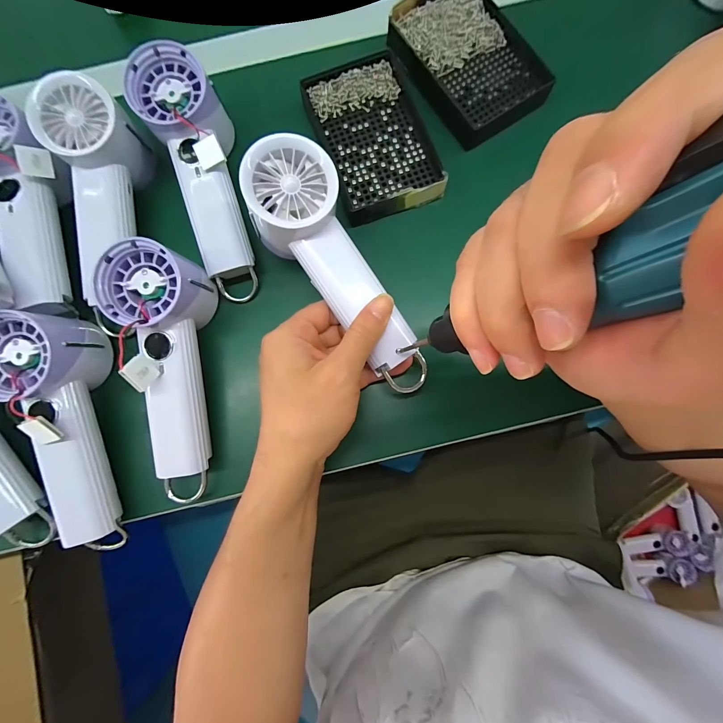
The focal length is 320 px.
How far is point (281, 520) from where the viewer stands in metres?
0.208

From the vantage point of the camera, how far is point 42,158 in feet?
0.836

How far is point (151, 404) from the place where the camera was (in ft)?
0.804

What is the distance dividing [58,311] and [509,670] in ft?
1.450

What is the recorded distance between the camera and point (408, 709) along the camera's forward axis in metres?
0.220

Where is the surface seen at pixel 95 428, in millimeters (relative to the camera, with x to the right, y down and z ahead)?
(-207, 52, 250)

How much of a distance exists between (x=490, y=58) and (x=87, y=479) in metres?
0.489

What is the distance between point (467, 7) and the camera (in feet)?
0.961

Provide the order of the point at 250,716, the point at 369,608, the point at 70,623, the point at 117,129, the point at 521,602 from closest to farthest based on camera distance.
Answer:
the point at 250,716 → the point at 117,129 → the point at 521,602 → the point at 369,608 → the point at 70,623

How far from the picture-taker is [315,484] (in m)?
0.235

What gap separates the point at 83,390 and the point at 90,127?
0.668 ft

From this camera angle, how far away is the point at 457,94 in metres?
0.291

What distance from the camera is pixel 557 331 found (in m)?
0.094

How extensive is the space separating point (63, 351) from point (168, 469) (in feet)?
0.370

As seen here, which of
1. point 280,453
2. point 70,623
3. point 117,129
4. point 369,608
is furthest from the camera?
point 70,623

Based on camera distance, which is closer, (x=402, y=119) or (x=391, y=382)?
(x=391, y=382)

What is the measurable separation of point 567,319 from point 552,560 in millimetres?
359

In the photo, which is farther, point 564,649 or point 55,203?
point 55,203

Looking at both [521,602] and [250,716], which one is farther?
[521,602]

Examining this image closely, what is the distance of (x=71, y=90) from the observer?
0.802 feet

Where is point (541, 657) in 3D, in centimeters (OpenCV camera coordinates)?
(13.4, 22.0, 23.9)

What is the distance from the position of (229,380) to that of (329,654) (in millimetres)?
330

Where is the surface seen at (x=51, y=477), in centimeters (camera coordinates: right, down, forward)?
(-23.0, 8.5, 23.8)
